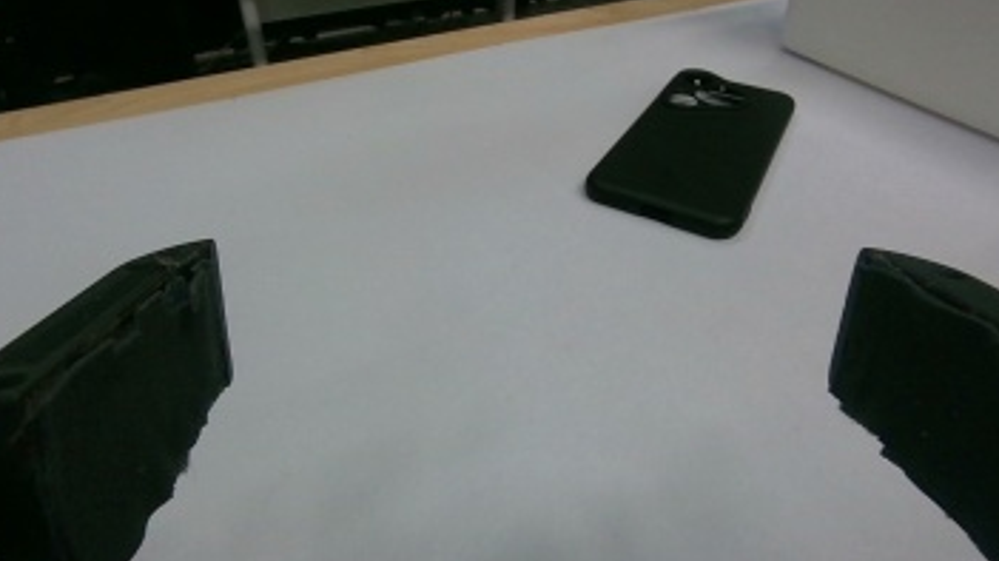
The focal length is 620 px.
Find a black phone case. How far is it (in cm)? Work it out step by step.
Position in the image: (695, 149)
Opposite edges: (631, 127), (763, 172)
Apparent span = √((763 − 631)² + (172 − 127)²) = 139 px
Physical span ≈ 7.3 cm
Distance = focal length × physical span ÷ apparent span = 620 × 7.3 ÷ 139 = 32.6 cm
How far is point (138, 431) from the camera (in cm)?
6.9
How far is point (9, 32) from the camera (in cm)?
162.5
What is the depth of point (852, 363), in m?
0.087
